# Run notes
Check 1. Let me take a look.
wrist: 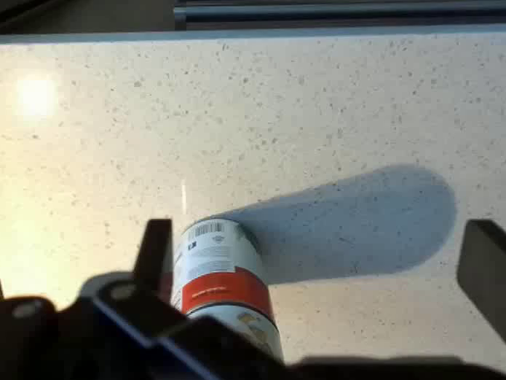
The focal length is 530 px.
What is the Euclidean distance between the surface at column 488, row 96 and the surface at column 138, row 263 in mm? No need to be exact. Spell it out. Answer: three hundred sixty-three millimetres
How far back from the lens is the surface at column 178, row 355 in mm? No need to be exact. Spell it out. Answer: eighty-seven millimetres
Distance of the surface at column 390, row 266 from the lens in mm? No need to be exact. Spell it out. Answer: four hundred seventy-six millimetres
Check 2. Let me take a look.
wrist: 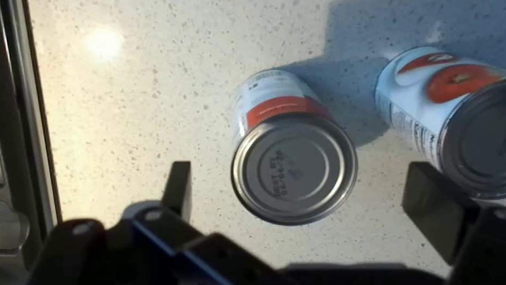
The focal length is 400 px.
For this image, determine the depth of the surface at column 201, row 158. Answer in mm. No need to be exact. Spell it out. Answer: three hundred fifty-one millimetres
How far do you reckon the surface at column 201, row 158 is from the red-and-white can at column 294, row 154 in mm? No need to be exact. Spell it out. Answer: one hundred thirty-seven millimetres
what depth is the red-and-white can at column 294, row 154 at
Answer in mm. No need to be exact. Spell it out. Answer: two hundred thirty-three millimetres
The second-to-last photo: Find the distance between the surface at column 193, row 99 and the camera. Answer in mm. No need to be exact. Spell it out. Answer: three hundred ninety-one millimetres
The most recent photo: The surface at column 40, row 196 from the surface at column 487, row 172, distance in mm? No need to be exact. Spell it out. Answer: three hundred thirty-three millimetres
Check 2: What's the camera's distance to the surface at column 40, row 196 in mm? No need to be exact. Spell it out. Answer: three hundred thirty-two millimetres
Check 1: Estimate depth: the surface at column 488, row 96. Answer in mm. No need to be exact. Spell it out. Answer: four hundred fifteen millimetres
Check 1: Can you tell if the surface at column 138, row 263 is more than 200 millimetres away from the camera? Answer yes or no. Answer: no
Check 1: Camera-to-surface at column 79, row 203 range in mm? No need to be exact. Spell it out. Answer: four hundred seventeen millimetres
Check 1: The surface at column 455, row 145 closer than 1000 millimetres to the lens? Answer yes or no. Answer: yes
